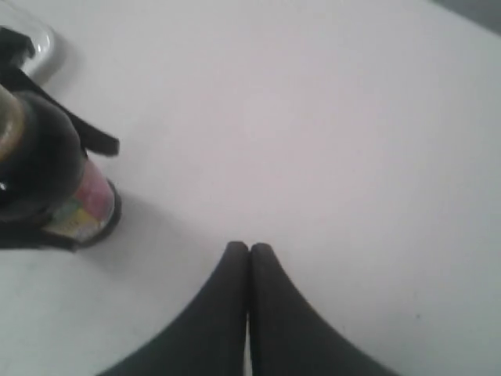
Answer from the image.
The distance from the fingertips to the bottle at pixel (47, 180) is 4.3 inches.
